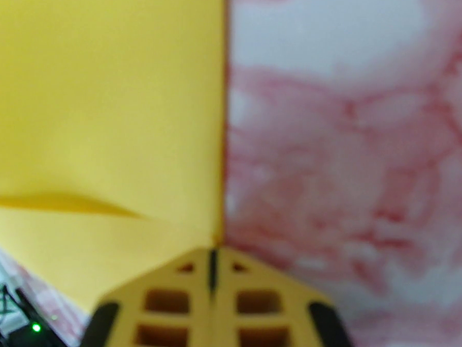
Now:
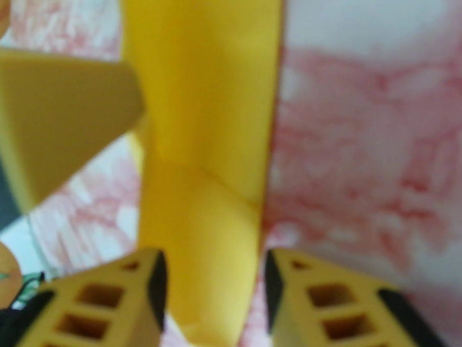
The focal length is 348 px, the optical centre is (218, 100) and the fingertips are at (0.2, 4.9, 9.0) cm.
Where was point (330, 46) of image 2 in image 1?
[285, 66]
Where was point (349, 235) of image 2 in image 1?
[317, 264]
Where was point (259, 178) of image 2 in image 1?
[212, 208]
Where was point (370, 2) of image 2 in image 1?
[334, 14]
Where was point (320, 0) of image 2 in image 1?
[271, 11]
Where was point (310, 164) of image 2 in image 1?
[270, 194]
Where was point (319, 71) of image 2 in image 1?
[274, 94]
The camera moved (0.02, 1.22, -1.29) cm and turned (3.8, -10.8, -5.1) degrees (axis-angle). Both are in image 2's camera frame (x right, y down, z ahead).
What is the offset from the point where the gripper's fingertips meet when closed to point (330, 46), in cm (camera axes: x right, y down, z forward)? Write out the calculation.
Same point in image 1: (285, 66)
Lens distortion: small
Corrected for the turn = (285, 66) rotated by (-3.8, 10.8, 5.1) degrees = (358, 97)
Parallax in y = 97 − 46 = 51 px
Pixels from centre = 97 − 100 = -3 px
Depth = (focal length × move down − pixels from centre × move ahead) ÷ parallax = (348 × 1.22 − (-3) × (-1.29)) ÷ 51 = (424.56 − 3.87) ÷ 51 = 420.69 ÷ 51 = 8.2 cm
Right of the camera = (x − centre x) × depth ÷ focal length = (330 − 218) × 8.2 ÷ 348 = 2.6 cm
Down from the camera = (y − centre y) × depth ÷ focal length = (46 − 100) × 8.2 ÷ 348 = -1.3 cm
From the fingertips = (right, down, depth) − fingertips = (2.6, -1.3, 8.2) − (0.2, 4.9, 9.0) = (2.4, -6.2, -0.8) cm
Between the fingers? no
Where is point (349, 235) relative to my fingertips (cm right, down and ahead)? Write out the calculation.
Same point in image 1: (317, 264)
Lens distortion: too large to triangulate
Depth ≈ 7.9 cm
Right of the camera ≈ 3.4 cm
Down from the camera ≈ 3.5 cm
From the fingertips = (right, down, depth) − fingertips = (3.4, 3.5, 7.9) − (0.2, 4.9, 9.0) = (3.2, -1.4, -1.1) cm
Between the fingers? maybe
